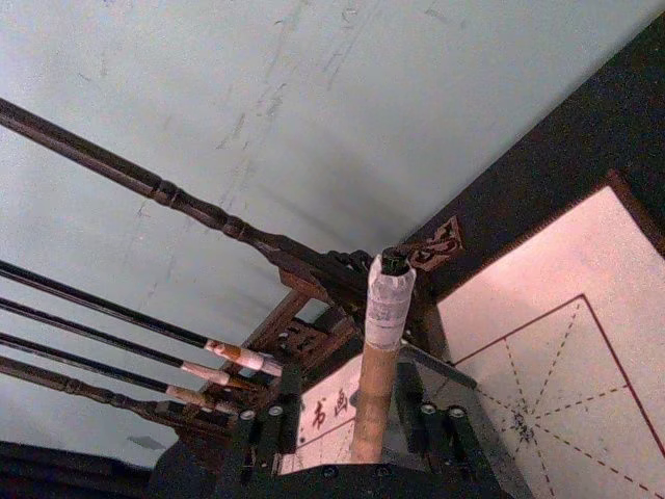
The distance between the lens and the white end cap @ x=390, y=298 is 14.4 cm.
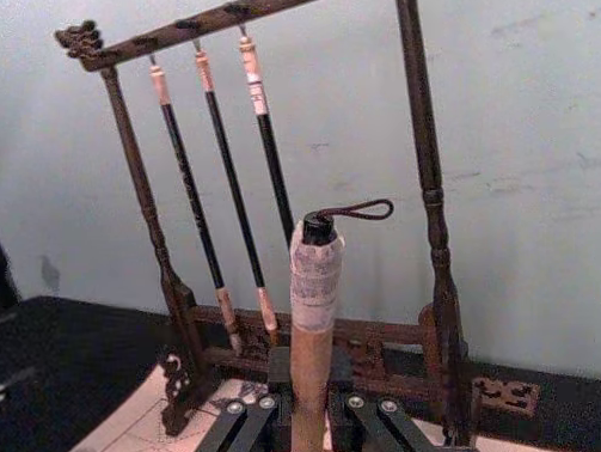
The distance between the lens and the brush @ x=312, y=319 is 12.7 cm.
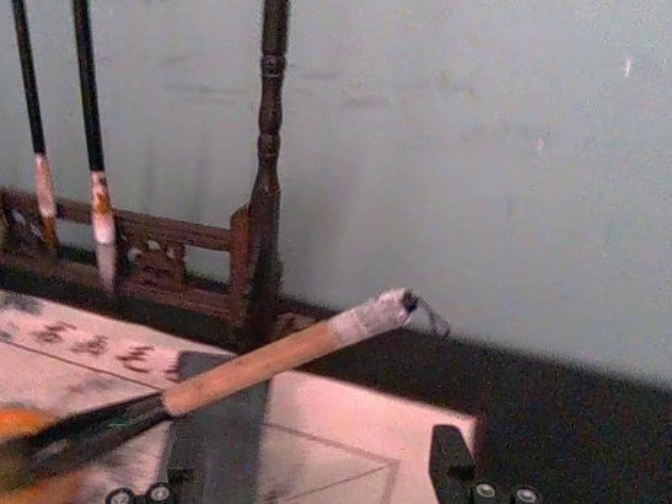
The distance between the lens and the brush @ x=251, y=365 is 23.9 cm.
